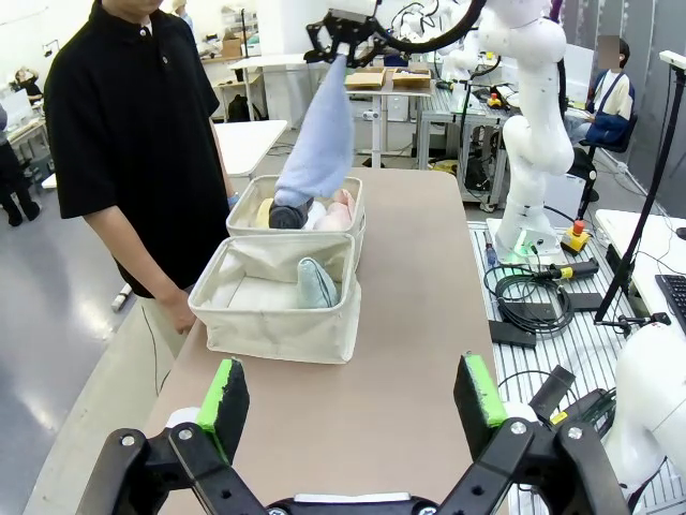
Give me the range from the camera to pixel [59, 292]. The camera is 7.1 feet from pixel [59, 292].
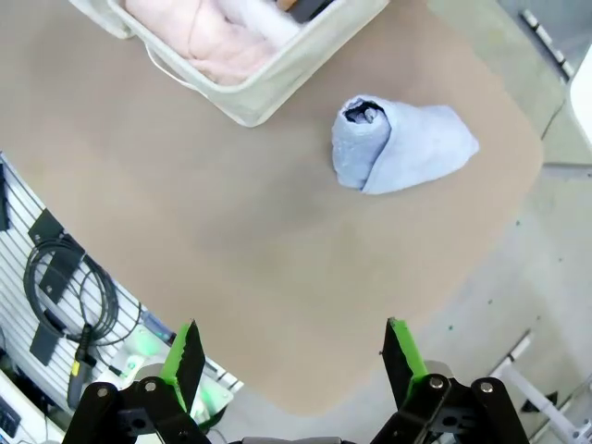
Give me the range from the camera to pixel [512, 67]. The camera is 4.1 feet from pixel [512, 67].
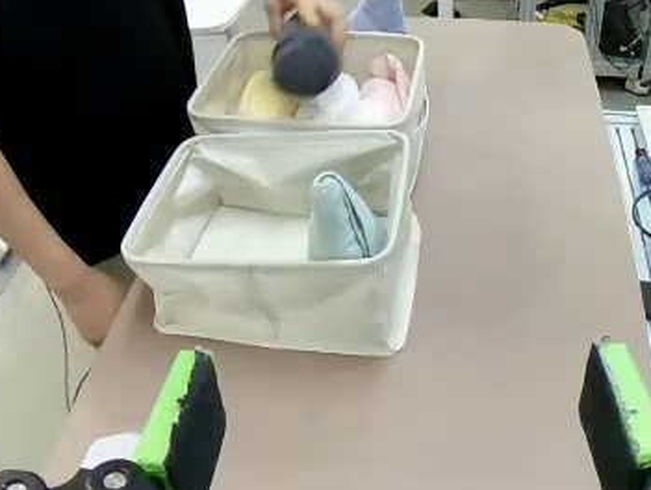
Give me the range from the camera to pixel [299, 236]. The camera is 2.7 feet from pixel [299, 236].
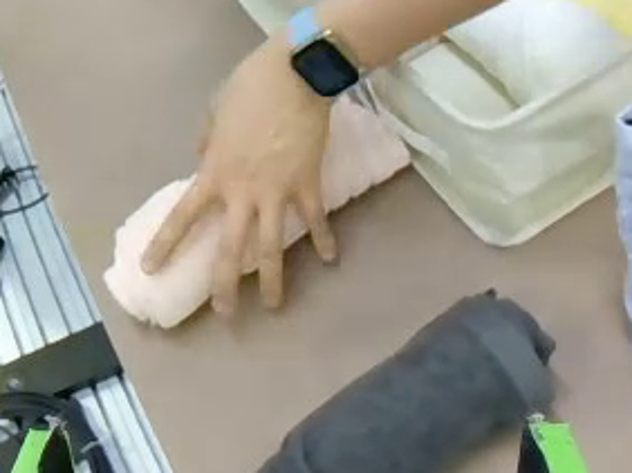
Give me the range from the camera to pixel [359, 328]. The camera is 1.9 feet from pixel [359, 328].
